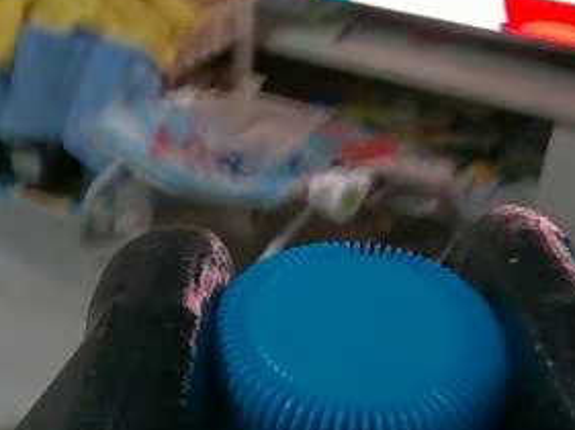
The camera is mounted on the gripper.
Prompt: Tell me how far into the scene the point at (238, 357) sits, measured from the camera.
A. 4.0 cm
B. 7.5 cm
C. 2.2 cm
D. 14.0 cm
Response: B

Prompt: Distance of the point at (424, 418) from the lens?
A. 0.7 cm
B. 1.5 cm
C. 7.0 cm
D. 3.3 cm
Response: C

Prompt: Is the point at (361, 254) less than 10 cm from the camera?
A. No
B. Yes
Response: B

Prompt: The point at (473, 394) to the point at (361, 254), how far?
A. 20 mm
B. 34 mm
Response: A

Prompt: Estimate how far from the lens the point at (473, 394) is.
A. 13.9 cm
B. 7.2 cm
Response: B

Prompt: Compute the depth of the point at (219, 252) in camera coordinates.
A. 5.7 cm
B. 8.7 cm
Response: B

